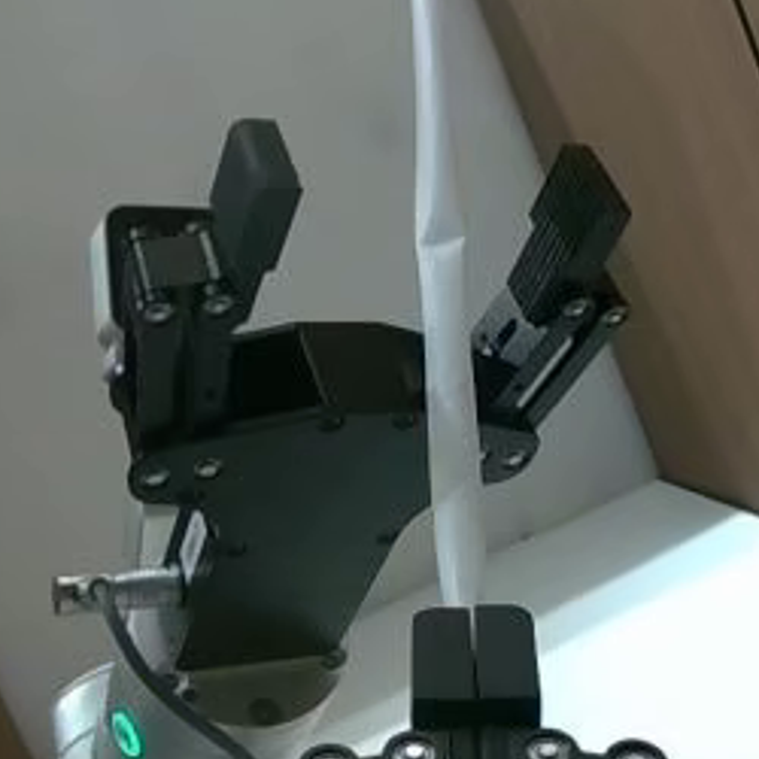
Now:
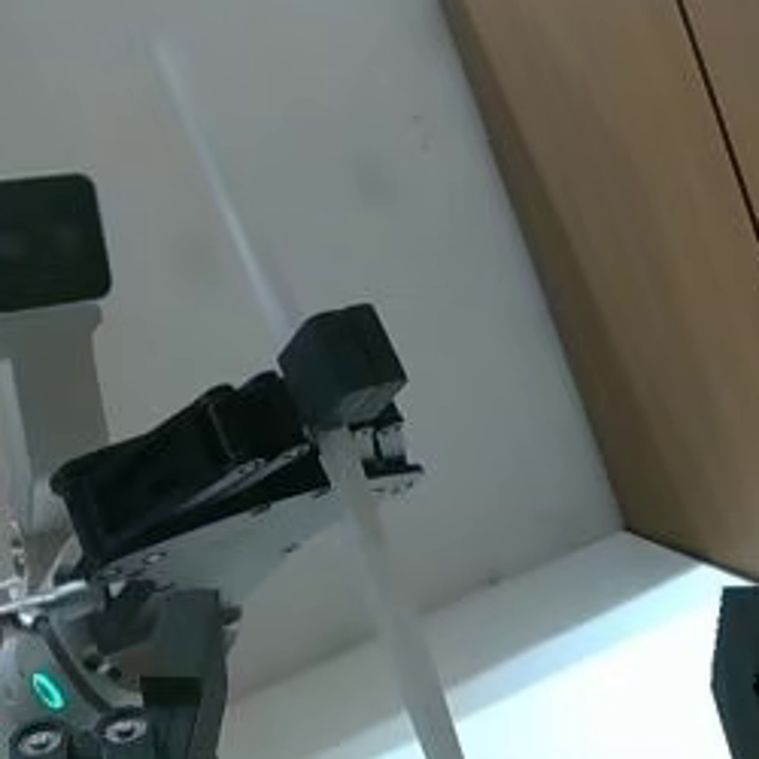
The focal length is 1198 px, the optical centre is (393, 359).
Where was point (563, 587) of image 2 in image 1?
[597, 540]
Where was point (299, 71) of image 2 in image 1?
[307, 13]
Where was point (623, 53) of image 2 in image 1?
out of view
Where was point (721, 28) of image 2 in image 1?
out of view
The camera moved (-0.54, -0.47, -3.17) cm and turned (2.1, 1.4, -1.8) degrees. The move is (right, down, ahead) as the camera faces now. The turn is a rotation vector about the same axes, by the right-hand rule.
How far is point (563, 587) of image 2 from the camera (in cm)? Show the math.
Same point in image 1: (597, 540)
Lens distortion: small
With the camera's turn undone = (597, 540) rotated by (-2.1, -1.4, 1.8) degrees = (562, 590)
Parallax in y = 590 − 587 = 3 px, too small to triangulate
Estimated depth ≈ 94.6 cm
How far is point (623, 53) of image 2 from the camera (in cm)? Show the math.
Same point in image 1: out of view, so can't triangulate
Estimated depth ≈ 70.8 cm
